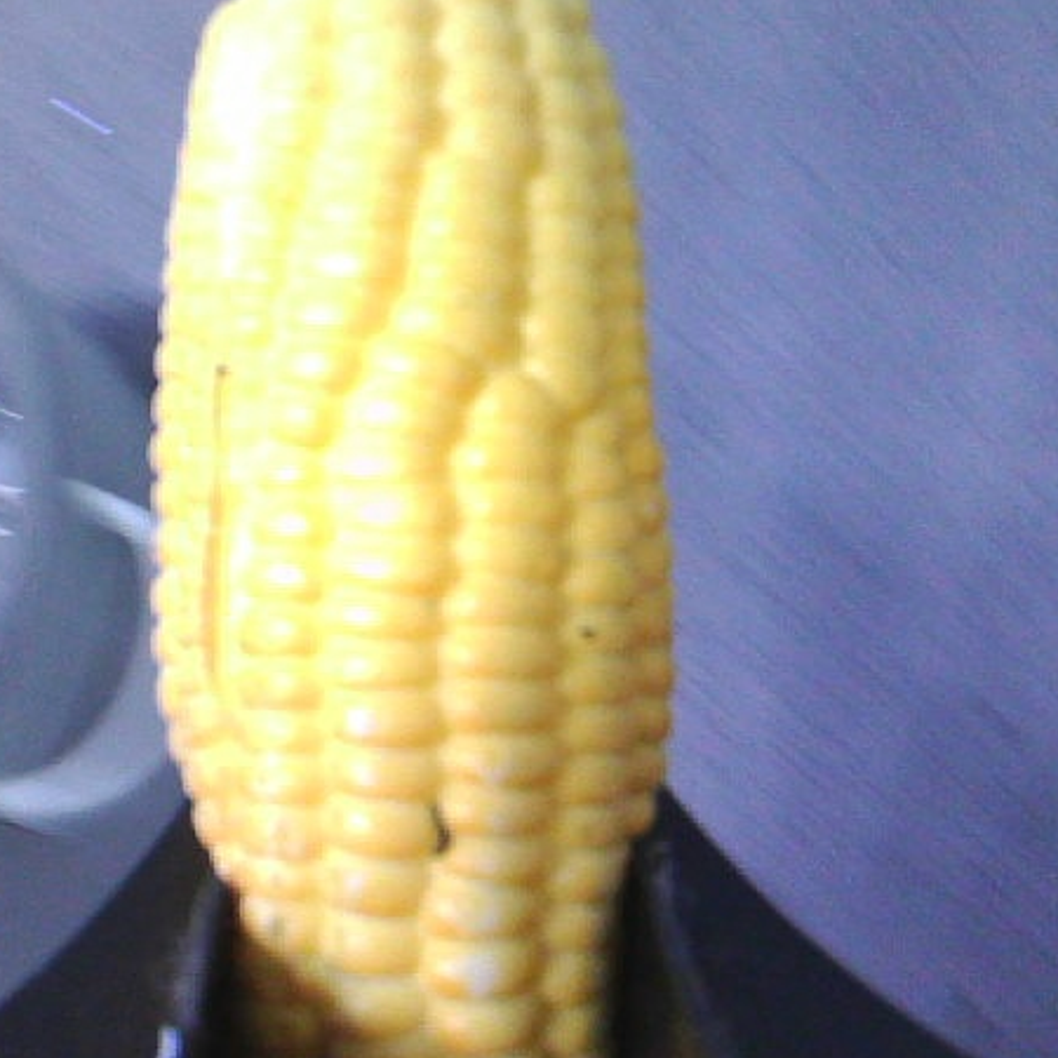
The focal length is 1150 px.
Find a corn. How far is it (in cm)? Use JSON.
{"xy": [414, 577], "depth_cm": 7.7}
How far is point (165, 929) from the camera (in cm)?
8.3
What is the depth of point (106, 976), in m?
0.077
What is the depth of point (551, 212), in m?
0.082
